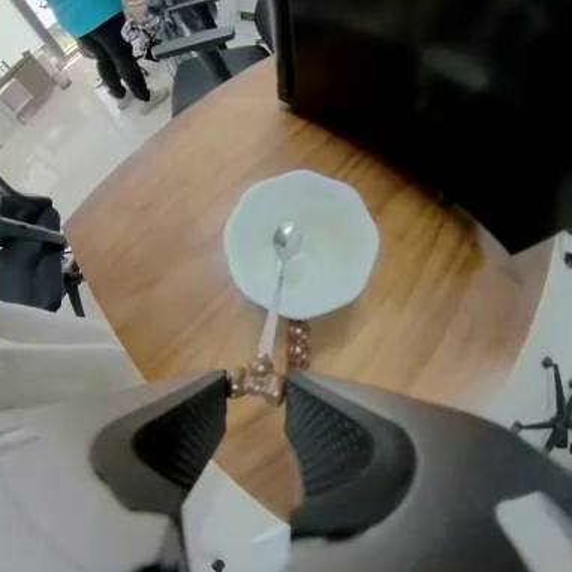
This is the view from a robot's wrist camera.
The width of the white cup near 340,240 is 10 centimeters.
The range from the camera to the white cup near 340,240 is 15 centimeters.
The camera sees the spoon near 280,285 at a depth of 14 centimeters.
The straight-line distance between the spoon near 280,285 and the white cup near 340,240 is 5 centimeters.
